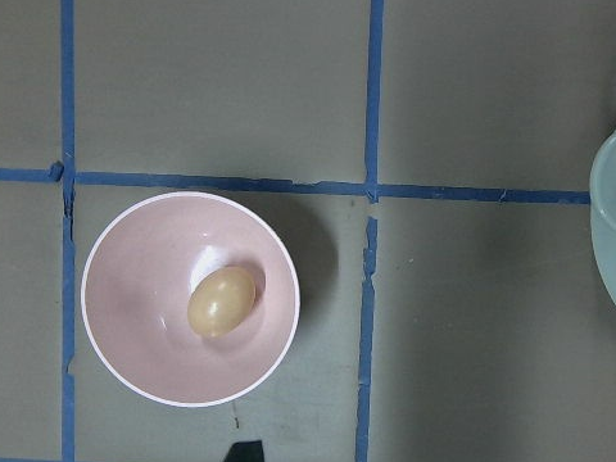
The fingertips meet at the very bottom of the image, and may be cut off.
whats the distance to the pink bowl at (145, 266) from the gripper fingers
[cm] 35.9
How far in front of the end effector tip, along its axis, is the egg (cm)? 27.9
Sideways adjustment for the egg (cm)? 14.1 left
